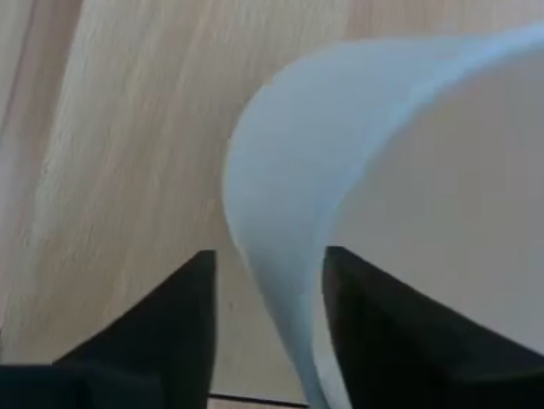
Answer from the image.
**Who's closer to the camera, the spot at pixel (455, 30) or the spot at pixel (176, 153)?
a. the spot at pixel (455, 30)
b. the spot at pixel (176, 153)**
b

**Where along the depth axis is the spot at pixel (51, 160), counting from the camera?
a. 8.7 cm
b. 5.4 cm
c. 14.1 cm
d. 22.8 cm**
c

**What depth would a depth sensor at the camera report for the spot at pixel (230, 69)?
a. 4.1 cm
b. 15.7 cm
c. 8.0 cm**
b

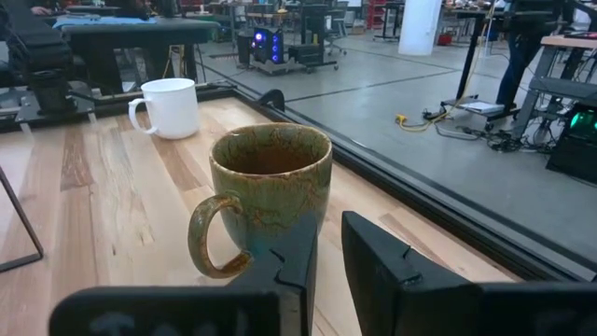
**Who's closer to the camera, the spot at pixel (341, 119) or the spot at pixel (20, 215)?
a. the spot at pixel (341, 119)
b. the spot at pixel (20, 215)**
b

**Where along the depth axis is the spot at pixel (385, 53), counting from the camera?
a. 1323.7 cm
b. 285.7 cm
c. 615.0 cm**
c

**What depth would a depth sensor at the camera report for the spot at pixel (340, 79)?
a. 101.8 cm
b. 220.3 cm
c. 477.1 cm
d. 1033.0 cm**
c

